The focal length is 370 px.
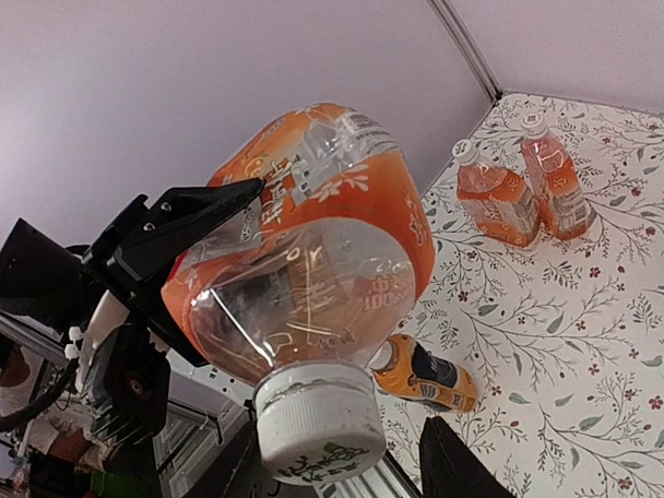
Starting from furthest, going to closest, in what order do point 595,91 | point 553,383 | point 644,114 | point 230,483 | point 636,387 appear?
1. point 595,91
2. point 644,114
3. point 553,383
4. point 636,387
5. point 230,483

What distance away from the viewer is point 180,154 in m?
0.570

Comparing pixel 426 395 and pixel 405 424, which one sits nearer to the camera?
pixel 426 395

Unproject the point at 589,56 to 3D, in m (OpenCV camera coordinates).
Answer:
(0.450, -0.338, 0.483)

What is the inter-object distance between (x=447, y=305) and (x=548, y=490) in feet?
1.057

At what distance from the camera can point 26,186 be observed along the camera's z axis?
0.461m

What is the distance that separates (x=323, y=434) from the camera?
0.069 metres

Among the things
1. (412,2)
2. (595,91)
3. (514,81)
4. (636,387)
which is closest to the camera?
(636,387)

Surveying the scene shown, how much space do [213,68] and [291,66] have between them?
136 millimetres

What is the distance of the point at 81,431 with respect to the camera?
1.004 metres

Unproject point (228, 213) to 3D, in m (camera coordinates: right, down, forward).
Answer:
(-0.048, -0.016, 0.169)

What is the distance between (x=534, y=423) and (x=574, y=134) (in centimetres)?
49.3

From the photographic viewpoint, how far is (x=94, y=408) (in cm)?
12.0

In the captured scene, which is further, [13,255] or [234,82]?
[234,82]

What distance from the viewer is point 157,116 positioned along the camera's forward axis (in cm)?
52.9

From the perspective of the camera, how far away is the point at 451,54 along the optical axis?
2.365 feet

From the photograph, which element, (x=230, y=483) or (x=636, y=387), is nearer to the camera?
(x=230, y=483)

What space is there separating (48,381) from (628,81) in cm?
137.4

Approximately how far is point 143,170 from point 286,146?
471 millimetres

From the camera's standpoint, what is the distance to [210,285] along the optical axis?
11.4 cm

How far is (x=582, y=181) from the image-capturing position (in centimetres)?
49.9

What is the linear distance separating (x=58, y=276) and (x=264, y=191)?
0.157 metres

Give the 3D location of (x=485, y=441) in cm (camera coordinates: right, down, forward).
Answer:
(19.4, 24.6, 40.3)
